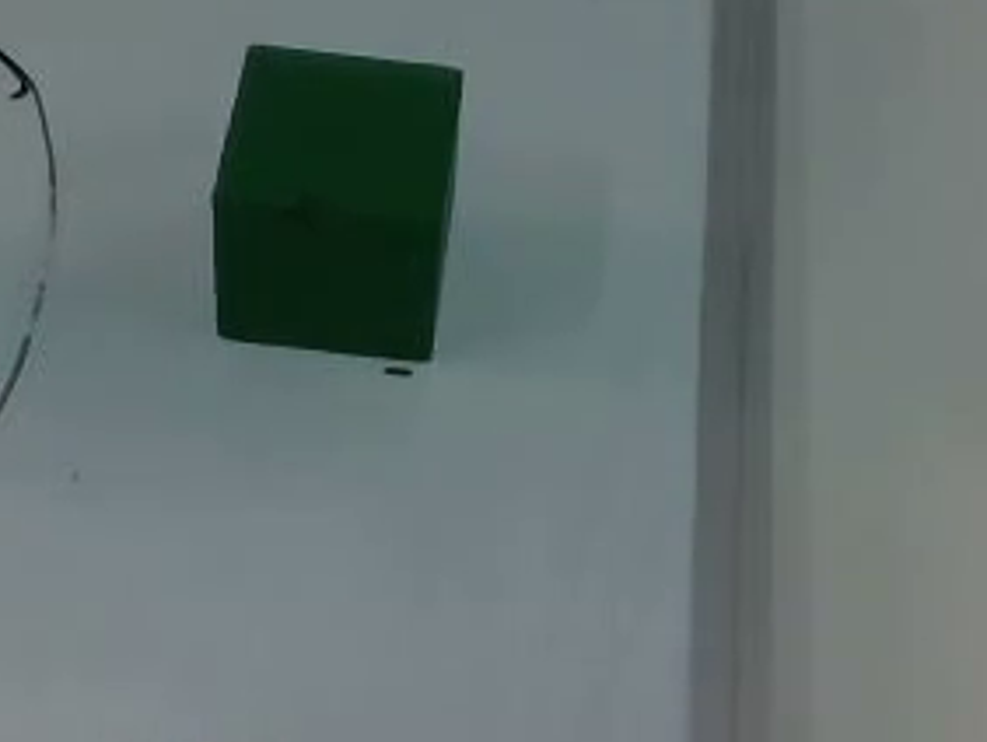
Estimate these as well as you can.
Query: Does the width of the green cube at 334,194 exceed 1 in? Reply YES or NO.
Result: YES.
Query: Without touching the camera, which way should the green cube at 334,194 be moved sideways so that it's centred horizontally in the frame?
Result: Right.
